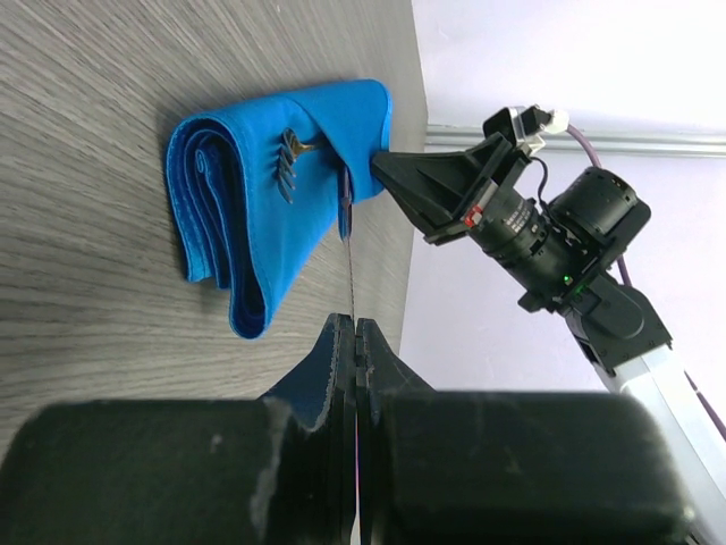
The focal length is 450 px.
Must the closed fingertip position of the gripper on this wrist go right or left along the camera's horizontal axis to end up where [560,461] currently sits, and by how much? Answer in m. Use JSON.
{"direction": "right", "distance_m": 0.017}

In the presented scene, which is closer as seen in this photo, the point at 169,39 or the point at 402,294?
the point at 169,39

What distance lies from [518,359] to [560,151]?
0.382m

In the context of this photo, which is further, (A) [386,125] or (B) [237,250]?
(A) [386,125]

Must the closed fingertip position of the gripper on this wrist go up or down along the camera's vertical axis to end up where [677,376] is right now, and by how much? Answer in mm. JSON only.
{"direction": "down", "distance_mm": 66}

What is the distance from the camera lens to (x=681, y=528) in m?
0.028

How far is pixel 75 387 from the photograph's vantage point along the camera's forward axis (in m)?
0.121

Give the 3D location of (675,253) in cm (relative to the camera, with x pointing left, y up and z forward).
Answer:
(-51.6, 3.5, 73.1)

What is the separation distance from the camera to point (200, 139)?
0.475 feet

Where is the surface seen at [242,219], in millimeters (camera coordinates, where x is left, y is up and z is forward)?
(43, 20, 159)

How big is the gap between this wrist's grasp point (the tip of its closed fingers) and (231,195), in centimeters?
6.4

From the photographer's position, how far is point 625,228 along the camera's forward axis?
38.1 centimetres

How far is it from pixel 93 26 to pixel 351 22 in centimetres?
24.8

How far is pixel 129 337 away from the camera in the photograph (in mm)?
140

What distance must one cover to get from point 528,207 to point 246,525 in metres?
0.388

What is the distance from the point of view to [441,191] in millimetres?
367

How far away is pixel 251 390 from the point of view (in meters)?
0.226

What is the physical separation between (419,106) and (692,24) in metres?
0.345

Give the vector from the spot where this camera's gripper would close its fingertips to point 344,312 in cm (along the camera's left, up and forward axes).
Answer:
(1.4, -1.4, 23.4)

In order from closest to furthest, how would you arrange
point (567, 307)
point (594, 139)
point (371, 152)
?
point (371, 152) < point (567, 307) < point (594, 139)

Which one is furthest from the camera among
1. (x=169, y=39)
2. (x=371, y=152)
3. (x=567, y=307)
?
(x=567, y=307)

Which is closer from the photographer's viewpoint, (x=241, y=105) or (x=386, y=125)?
(x=241, y=105)

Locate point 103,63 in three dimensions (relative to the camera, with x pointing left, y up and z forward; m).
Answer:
(0.071, 0.058, 0.120)

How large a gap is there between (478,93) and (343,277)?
1.616 ft

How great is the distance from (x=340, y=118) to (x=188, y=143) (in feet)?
0.452

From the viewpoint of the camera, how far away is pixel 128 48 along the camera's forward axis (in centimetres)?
12.8

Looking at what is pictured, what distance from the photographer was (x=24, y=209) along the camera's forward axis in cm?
10.3
